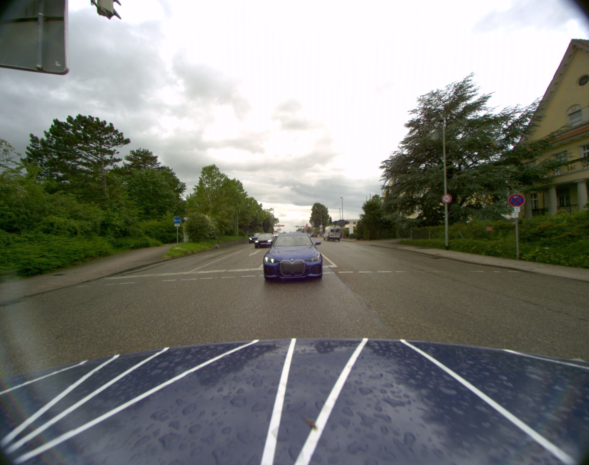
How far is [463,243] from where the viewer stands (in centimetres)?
1283

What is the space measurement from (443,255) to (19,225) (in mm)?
23978

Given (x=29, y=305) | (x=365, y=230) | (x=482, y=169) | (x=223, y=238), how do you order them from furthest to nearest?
(x=365, y=230), (x=223, y=238), (x=482, y=169), (x=29, y=305)

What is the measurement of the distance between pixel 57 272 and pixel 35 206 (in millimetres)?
7288

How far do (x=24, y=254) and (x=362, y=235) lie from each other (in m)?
31.9

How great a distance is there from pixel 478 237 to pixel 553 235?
442 centimetres

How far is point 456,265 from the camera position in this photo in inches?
393

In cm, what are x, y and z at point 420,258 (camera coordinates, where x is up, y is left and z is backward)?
(-150, -737, -1238)

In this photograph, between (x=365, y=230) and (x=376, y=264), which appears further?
(x=365, y=230)

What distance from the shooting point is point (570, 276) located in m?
7.32

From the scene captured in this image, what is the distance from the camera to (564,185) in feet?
60.8

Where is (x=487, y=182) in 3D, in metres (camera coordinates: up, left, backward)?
(3.77, -14.59, -16.03)

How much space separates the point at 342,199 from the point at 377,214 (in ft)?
52.7

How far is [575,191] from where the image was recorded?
17895 mm

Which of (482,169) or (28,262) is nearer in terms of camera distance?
(28,262)

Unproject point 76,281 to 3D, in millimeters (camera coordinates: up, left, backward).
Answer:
(-1940, 8654, -8398)

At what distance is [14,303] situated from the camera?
19.3 feet

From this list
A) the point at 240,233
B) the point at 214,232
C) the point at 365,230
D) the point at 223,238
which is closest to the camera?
the point at 214,232

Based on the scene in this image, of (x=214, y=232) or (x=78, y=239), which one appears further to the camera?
(x=214, y=232)

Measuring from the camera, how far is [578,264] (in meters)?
7.95

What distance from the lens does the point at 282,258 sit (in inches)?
247

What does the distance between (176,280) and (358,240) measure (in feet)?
100

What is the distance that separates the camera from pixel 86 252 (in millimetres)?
13450
